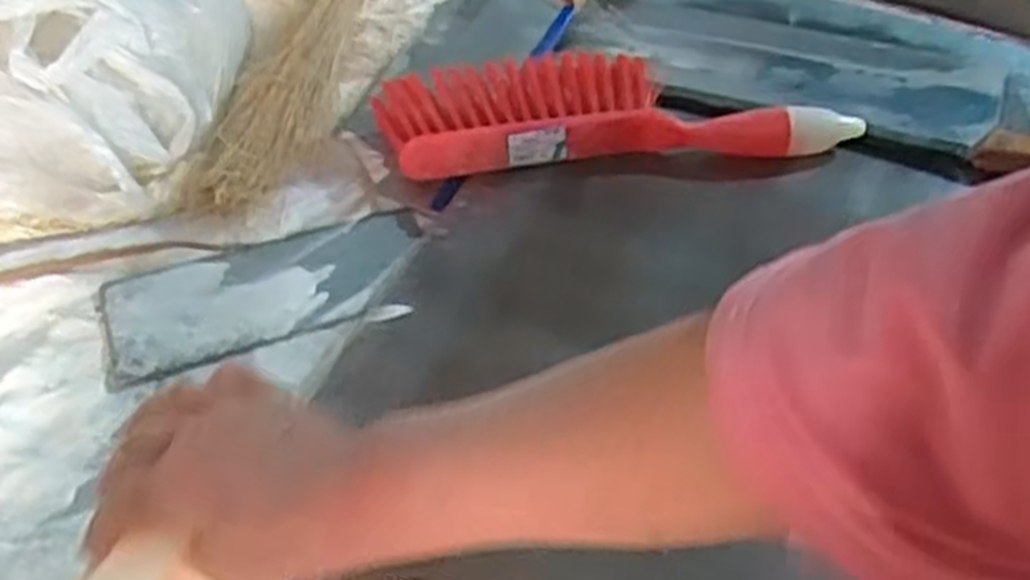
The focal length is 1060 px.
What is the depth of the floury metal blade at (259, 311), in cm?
65.6
